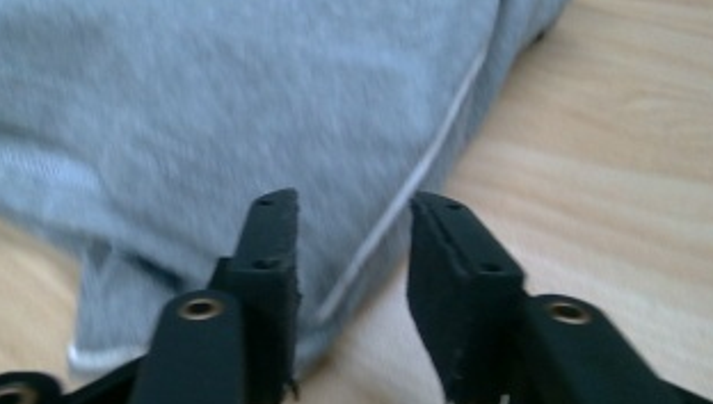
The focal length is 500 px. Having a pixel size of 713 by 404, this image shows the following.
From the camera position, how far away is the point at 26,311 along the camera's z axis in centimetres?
13.8

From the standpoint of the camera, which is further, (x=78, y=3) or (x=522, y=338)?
(x=78, y=3)

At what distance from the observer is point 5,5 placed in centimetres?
17.7

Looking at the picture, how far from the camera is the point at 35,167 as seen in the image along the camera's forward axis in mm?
163

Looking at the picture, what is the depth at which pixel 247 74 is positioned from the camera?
171 mm

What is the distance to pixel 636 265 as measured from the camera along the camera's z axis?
15.4 centimetres

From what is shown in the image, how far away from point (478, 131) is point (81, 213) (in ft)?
0.45

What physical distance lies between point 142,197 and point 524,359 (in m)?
0.12

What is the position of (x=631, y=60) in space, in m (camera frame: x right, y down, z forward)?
(0.108, -0.056, 0.206)

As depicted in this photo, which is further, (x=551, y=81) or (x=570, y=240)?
(x=551, y=81)

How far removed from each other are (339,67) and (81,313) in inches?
4.47

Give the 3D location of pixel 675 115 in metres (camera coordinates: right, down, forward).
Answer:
(0.114, -0.031, 0.189)

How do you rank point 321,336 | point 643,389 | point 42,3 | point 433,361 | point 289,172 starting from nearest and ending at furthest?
point 643,389 < point 433,361 < point 321,336 < point 289,172 < point 42,3

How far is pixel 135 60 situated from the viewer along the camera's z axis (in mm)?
173

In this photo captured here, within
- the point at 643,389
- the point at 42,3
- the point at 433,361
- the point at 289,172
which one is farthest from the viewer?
the point at 42,3

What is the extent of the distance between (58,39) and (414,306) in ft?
0.54

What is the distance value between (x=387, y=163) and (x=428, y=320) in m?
0.07

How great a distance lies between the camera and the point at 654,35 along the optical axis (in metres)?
0.22

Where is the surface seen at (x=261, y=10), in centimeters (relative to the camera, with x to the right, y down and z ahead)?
(-3.7, -7.5, 19.3)

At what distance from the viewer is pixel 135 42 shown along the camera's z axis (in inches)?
6.95

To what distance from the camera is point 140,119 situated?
162 millimetres

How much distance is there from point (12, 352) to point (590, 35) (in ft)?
0.78

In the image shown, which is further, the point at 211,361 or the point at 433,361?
the point at 433,361
